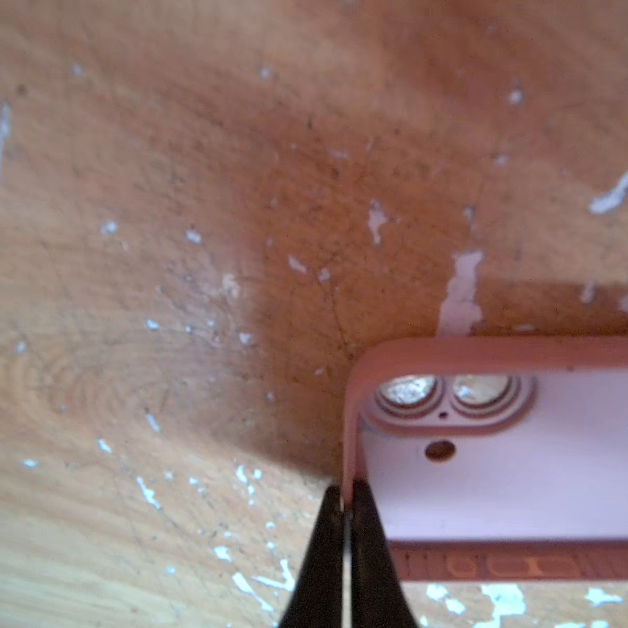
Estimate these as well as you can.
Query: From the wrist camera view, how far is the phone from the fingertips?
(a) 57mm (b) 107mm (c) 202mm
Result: a
